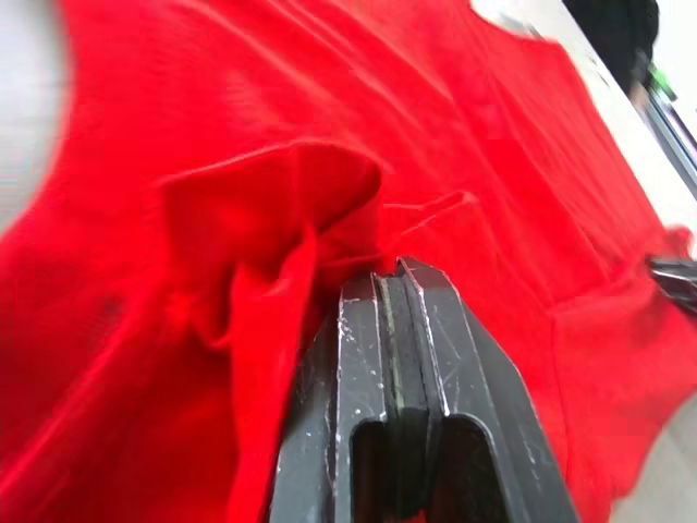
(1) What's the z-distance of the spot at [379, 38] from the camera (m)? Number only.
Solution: 0.207
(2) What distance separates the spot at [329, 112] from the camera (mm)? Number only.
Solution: 155
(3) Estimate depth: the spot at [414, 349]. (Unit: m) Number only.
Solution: 0.063
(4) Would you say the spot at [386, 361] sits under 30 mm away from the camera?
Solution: No
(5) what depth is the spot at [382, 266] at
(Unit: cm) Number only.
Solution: 9.0
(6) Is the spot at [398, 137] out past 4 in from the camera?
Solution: Yes
